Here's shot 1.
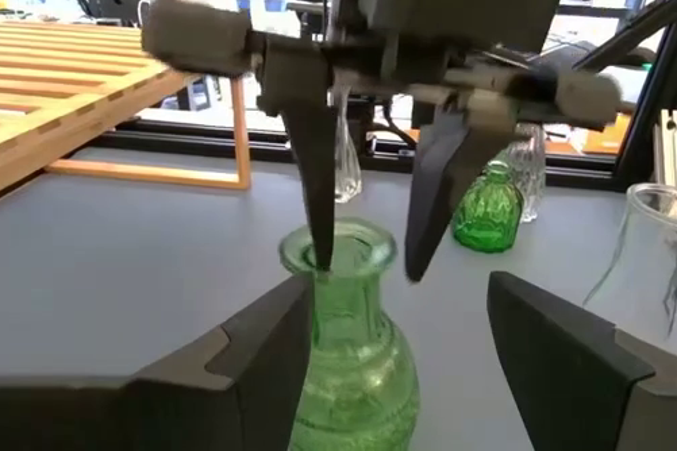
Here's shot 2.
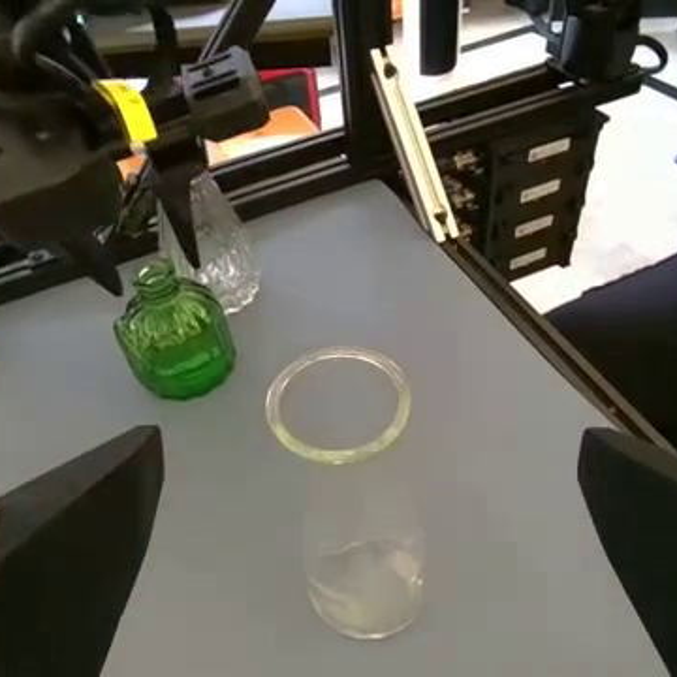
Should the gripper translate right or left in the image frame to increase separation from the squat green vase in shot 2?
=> Right
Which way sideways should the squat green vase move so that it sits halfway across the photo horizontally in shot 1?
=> Left
